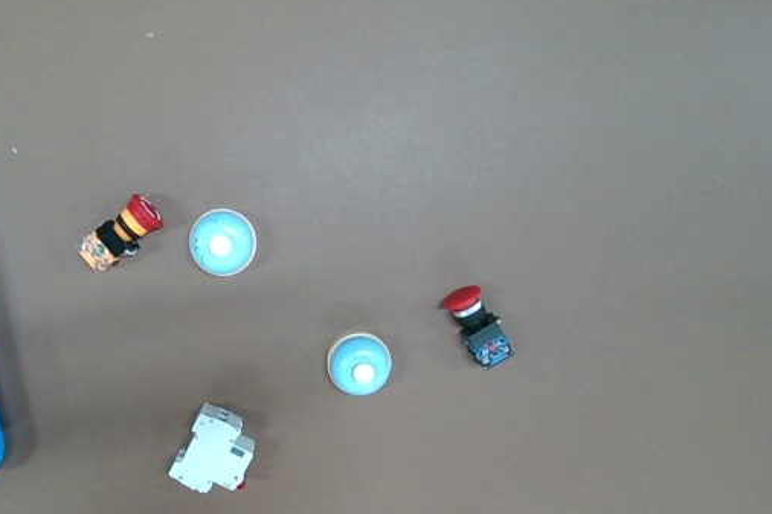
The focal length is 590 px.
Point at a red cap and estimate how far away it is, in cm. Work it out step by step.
Position in the image: (466, 298)
Edges: (445, 307), (480, 290)
Size in pixels = √((480 − 445)² + (307 − 290)²) = 39 px
Actual size ≈ 3.7 cm
Depth = focal length × actual size / size in pixels = 590 × 3.7 / 39 = 56.0 cm
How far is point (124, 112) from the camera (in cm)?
55.1
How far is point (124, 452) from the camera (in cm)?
61.5
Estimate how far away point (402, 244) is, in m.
0.582
